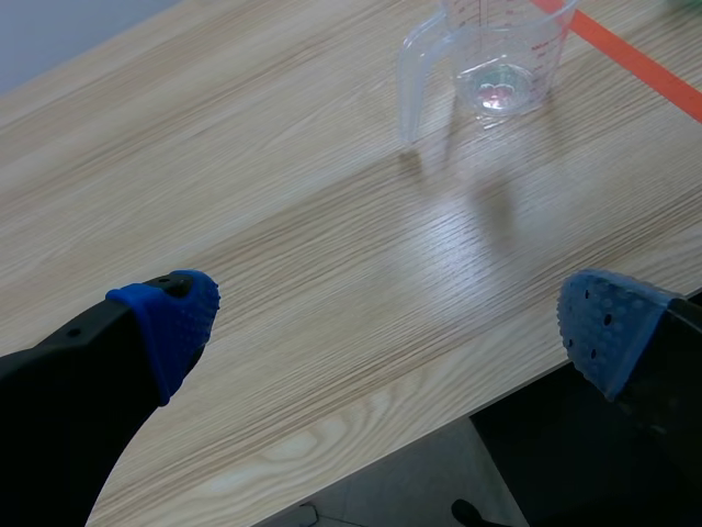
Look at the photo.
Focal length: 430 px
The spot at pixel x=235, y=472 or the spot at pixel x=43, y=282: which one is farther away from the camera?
The spot at pixel x=43, y=282
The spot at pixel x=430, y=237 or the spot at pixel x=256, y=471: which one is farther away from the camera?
The spot at pixel x=430, y=237
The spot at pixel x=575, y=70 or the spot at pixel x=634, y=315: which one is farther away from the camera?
The spot at pixel x=575, y=70
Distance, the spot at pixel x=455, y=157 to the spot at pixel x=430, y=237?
7.3 centimetres
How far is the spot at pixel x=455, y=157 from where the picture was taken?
33.2 centimetres
